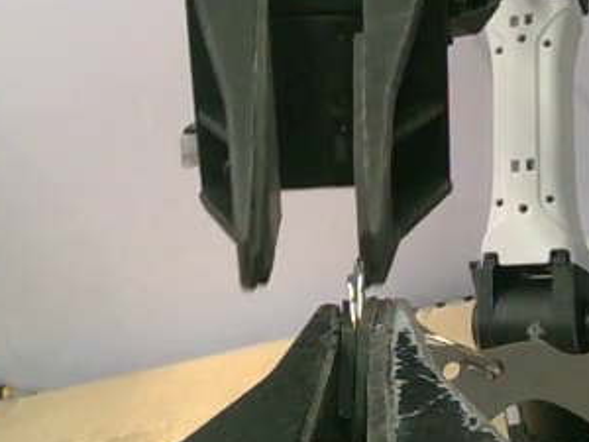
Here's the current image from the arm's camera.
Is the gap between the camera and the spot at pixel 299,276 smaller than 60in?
Yes.
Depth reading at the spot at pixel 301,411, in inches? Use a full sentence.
From the lens, the spot at pixel 301,411 is about 3.8in away.
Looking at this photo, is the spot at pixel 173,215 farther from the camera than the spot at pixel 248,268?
Yes.
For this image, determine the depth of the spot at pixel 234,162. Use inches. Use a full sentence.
Judging by eye, the spot at pixel 234,162 is 7.5in from the camera.
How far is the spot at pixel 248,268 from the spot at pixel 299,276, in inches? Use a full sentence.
The direct distance between the spot at pixel 248,268 and the spot at pixel 299,276 works out to 28.4in.
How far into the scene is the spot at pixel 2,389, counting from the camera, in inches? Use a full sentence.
From the viewpoint of this photo, the spot at pixel 2,389 is 39.1in away.
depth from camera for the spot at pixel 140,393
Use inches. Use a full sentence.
The camera sees the spot at pixel 140,393 at a depth of 34.1in.
